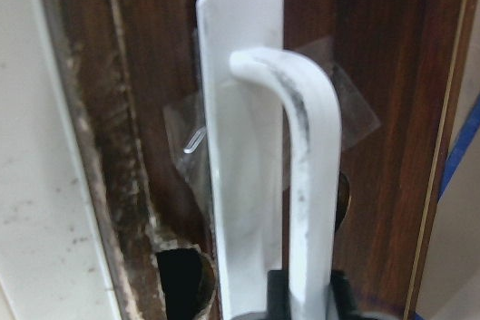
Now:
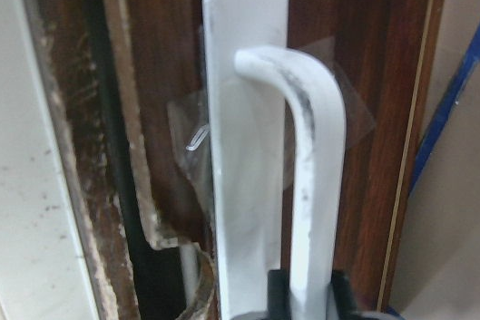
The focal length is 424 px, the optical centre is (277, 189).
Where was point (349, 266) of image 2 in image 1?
[379, 276]
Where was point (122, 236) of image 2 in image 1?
[154, 266]
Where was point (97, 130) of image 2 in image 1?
[128, 156]
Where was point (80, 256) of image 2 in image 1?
[109, 289]
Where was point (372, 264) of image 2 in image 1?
[401, 273]
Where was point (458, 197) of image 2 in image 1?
out of view
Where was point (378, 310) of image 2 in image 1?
[405, 318]
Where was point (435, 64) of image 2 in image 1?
[468, 64]
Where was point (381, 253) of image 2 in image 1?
[410, 261]
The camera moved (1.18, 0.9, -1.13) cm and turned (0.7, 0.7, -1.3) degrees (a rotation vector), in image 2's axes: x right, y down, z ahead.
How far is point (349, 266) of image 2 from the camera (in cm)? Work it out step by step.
Match in image 1: (379, 276)
Lens distortion: small
Corrected for the turn = (379, 276) rotated by (-0.7, -0.7, 1.3) degrees = (372, 283)
Disparity in x = 372 - 349 = 23 px
Pixels from centre = 372 - 277 = 95 px
Depth = (focal length * move right - pixels from centre * move ahead) / disparity = (424 * 1.18 - 95 * (-1.13)) / 23 = (500.32 - (-107.35)) / 23 = 607.67 / 23 = 26.4 cm
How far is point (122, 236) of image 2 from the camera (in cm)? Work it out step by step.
Match in image 1: (154, 266)
Lens distortion: small
Corrected for the turn = (154, 266) rotated by (-0.7, -0.7, 1.3) degrees = (146, 269)
Disparity in y = 269 - 236 = 33 px
Pixels from centre = 269 - 189 = 80 px
Depth = (focal length * move down - pixels from centre * move ahead) / disparity = (424 * 0.9 - 80 * (-1.13)) / 33 = (381.6 - (-90.4)) / 33 = 472 / 33 = 14.3 cm
